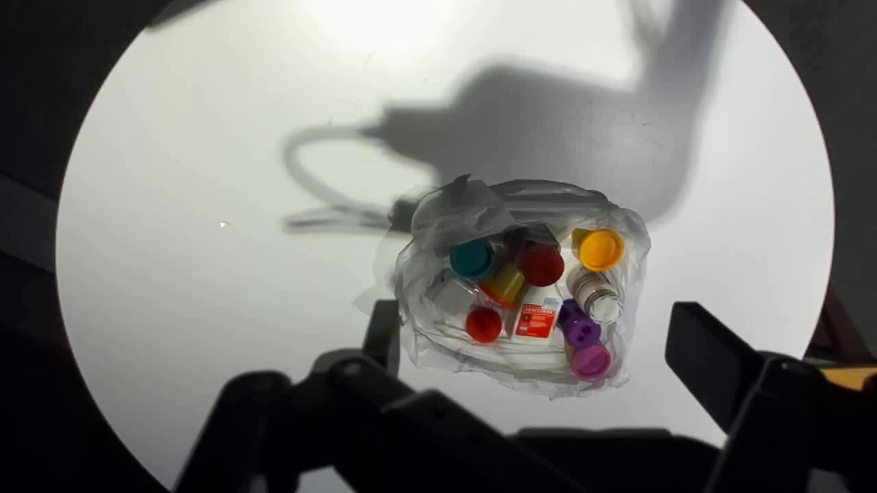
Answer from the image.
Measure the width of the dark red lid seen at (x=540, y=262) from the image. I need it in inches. 1.8 inches
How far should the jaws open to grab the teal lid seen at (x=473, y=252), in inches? 2.0 inches
